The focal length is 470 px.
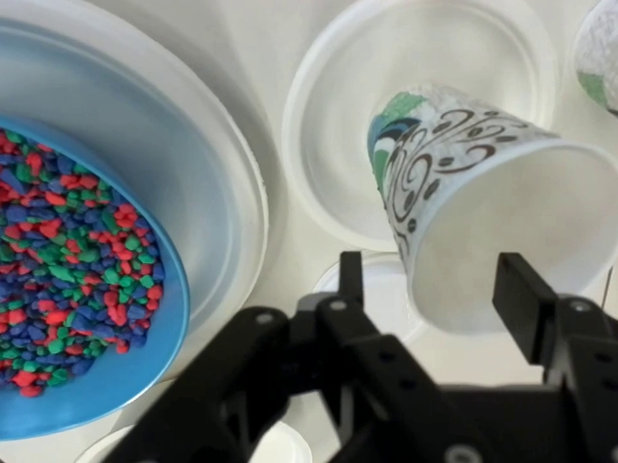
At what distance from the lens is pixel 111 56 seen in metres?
0.208

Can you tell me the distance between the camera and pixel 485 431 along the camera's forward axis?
82 millimetres

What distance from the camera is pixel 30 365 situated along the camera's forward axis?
249 mm

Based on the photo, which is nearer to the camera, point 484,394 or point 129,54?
point 484,394

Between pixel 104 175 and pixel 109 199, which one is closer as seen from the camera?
pixel 104 175

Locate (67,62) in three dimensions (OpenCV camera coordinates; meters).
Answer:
(-0.102, -0.072, 0.209)

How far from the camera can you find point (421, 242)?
16.0 centimetres

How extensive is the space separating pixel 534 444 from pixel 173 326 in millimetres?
191

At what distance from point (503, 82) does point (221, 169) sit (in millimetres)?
157

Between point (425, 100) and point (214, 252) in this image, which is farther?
point (214, 252)

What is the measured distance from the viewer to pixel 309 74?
228 mm

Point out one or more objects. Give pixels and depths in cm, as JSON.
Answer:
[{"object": "small white plate", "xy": [313, 129], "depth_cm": 25.1}]

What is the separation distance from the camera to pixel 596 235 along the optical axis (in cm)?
18.0

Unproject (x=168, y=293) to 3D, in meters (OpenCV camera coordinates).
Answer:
(-0.069, 0.031, 0.240)

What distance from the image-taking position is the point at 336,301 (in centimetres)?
12.6

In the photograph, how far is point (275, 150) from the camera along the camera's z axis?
0.257 meters

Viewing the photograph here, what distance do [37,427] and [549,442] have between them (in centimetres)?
25.4

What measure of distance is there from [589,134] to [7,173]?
0.314 metres
